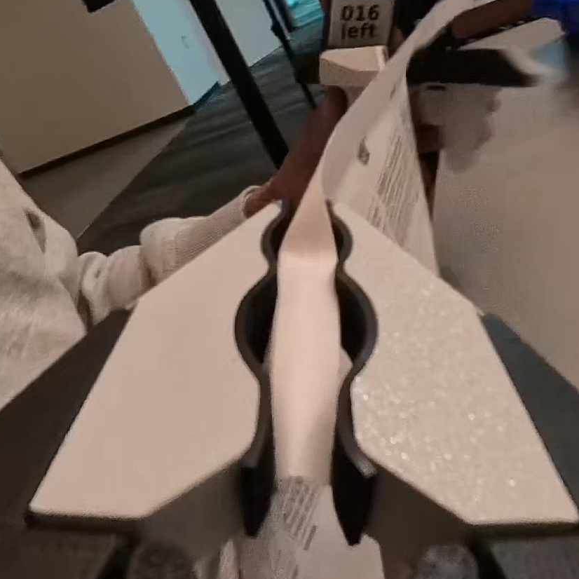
The actual distance between the surface at (301,486) and the surface at (22,66) is close to four hundred ninety centimetres.
The actual distance between the surface at (289,263) and the surface at (158,506) is close to six centimetres.
The actual distance between the surface at (219,141) and the surface at (359,476) is close to three hundred fifty-two centimetres.
The camera is separated from the surface at (158,506) by seven centimetres.
The depth of the surface at (22,66) is four hundred twenty-four centimetres.
